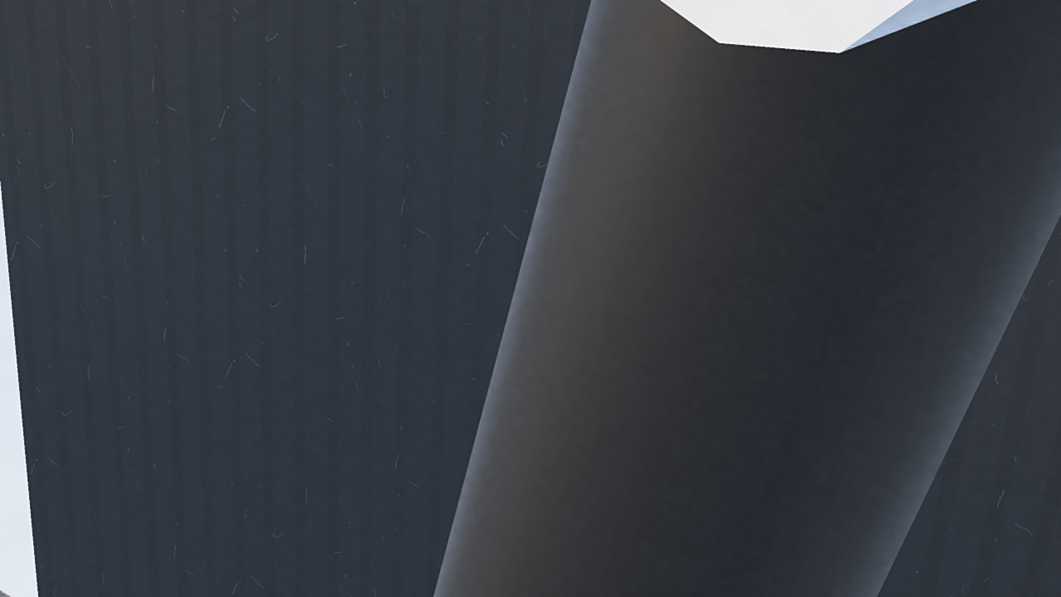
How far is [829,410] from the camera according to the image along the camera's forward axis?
1.291ft

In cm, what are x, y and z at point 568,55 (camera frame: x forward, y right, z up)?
(109.4, 1.6, 10.2)

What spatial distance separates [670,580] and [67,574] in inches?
45.93

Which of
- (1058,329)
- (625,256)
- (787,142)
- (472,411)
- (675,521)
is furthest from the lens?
(472,411)

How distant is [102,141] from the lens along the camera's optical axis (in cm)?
132.3

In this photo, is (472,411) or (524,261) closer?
(524,261)

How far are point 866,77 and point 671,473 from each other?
0.292ft

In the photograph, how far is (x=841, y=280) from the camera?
0.372m

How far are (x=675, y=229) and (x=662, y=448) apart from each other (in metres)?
0.044

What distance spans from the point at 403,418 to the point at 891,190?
93.3cm

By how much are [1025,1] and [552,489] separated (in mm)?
133

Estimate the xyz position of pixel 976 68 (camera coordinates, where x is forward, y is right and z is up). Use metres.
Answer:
(0.342, 0.058, 0.030)

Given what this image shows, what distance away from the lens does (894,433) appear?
0.403 m

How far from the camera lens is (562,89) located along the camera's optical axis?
1106 mm

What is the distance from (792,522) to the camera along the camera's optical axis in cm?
41.5

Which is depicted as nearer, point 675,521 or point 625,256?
point 625,256

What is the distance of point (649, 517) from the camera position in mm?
418

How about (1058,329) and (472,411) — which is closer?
(1058,329)

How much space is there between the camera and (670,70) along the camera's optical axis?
0.363 m

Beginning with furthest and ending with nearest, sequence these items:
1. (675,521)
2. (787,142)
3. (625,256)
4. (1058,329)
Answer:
(1058,329) → (675,521) → (625,256) → (787,142)

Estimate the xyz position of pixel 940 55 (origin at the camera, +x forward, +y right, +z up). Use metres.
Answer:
(0.339, 0.053, 0.032)

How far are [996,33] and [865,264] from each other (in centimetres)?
4.5

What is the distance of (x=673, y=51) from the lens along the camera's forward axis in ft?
1.183
